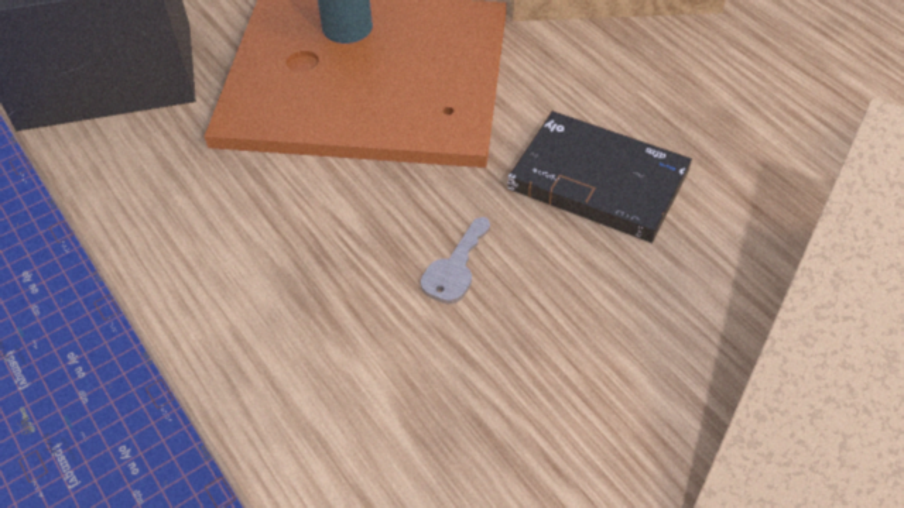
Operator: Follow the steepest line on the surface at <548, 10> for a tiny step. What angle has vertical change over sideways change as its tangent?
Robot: about 90 deg
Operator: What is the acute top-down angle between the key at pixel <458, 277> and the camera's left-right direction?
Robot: about 63 deg
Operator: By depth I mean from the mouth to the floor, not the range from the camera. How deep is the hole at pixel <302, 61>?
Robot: about 0.004 metres
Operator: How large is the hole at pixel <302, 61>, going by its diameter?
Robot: about 0.018 metres
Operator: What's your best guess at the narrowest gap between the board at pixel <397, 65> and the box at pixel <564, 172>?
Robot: about 0.016 metres
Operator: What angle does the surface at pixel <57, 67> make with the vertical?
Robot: about 0 deg
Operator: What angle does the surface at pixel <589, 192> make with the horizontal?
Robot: about 0 deg
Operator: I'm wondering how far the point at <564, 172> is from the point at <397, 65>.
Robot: about 0.116 metres
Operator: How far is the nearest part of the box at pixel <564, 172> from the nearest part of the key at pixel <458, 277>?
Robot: about 0.023 metres
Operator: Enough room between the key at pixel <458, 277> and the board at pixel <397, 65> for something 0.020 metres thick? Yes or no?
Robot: yes
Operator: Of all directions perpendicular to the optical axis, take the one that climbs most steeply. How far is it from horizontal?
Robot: about 38 deg
